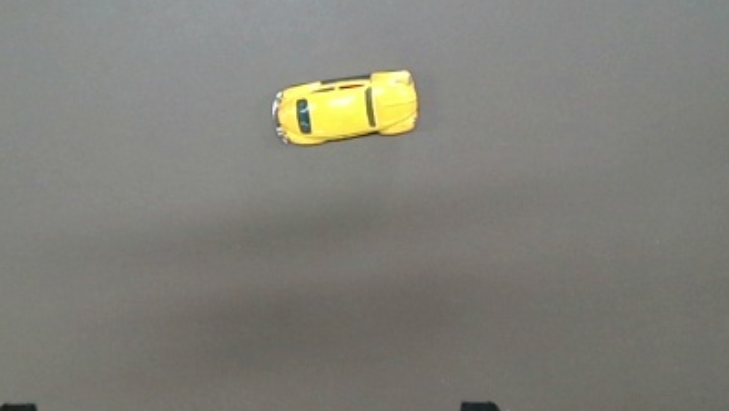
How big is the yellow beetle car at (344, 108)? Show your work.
Real size ≈ 10.8 cm
Edges: (275, 117), (417, 99)
Size in pixels = √((417 - 275)² + (117 - 99)²) = 143 px
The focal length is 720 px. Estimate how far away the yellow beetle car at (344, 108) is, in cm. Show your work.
Distance = focal length · real size / size in pixels = 720 · 10.8 / 143 = 54.4 cm
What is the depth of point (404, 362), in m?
0.584
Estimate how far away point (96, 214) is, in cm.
57.1
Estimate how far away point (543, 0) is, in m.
0.549
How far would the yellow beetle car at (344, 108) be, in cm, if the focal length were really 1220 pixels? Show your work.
Distance = focal length · real size / size in pixels = 1220 · 10.8 / 143 = 92.1 cm
